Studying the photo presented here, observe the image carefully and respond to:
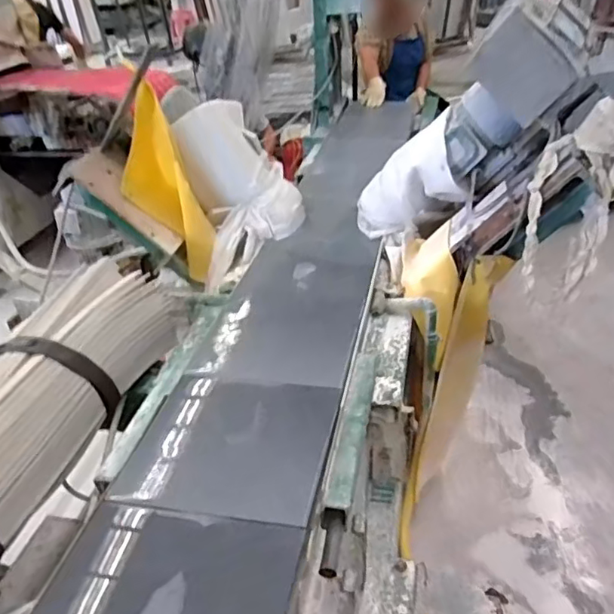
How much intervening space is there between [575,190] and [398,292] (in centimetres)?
43.3

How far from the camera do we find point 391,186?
1493 millimetres

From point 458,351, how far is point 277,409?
624 millimetres

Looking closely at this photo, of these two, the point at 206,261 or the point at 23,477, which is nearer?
the point at 23,477

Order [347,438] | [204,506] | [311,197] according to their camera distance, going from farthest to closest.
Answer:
1. [311,197]
2. [347,438]
3. [204,506]

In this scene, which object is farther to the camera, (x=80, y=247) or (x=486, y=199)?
(x=80, y=247)

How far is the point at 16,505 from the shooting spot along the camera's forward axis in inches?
37.39

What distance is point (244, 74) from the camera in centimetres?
236.7

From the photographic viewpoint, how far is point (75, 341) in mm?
1161

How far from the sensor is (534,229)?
1.21m

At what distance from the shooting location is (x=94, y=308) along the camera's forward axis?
48.58 inches

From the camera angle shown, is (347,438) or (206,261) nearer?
(347,438)

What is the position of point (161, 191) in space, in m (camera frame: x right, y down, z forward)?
(-0.370, -0.277, 1.530)

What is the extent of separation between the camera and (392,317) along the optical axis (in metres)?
1.27

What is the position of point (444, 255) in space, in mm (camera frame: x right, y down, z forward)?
(314, -106, 1300)

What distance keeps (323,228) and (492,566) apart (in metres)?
1.05

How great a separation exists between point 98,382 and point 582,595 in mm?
1326

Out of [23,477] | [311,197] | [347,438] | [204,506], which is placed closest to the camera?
[204,506]

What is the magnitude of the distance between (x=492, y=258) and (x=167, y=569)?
98.6 cm

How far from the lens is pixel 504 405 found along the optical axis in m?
2.00

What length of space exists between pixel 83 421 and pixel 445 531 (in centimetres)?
104.2

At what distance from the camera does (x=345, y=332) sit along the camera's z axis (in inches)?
46.48

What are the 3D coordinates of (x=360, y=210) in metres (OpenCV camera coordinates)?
(0.147, -0.246, 1.591)
